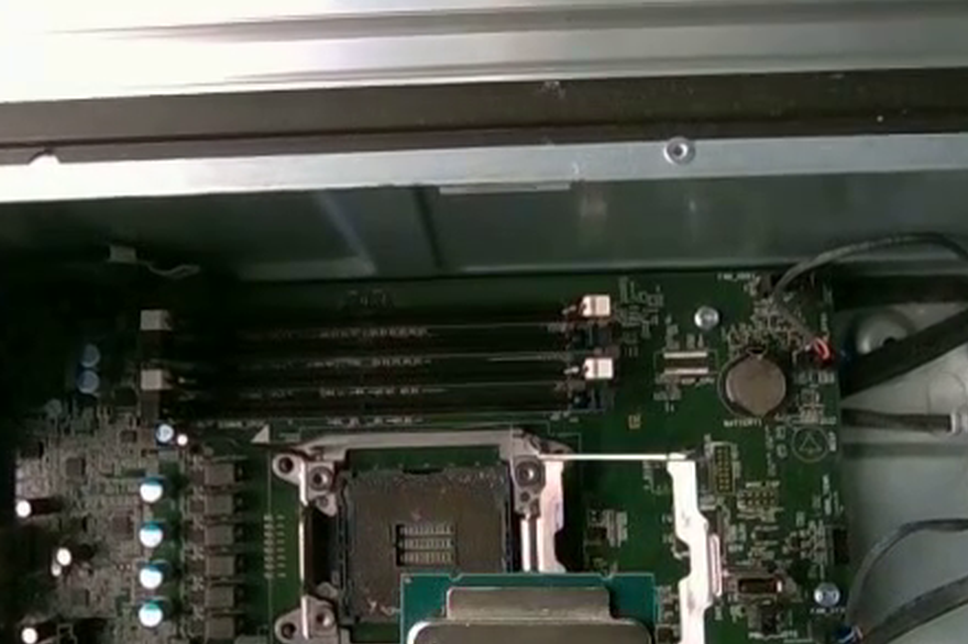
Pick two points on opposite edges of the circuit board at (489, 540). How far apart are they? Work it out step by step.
True size ≈ 26.6 cm
Opposite edges: (68, 562), (844, 522)
Size in pixels = √((844 - 68)² + (562 - 522)²) = 777 px
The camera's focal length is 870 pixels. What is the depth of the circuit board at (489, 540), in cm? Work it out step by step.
Distance from the camera = focal length × true size / size in pixels = 870 × 26.6 / 777 = 29.8 cm
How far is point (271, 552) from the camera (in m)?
0.297
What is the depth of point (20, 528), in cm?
29.5
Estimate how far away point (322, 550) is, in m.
0.296
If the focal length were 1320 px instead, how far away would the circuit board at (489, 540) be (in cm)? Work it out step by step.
Distance from the camera = focal length × true size / size in pixels = 1320 × 26.6 / 777 = 45.2 cm
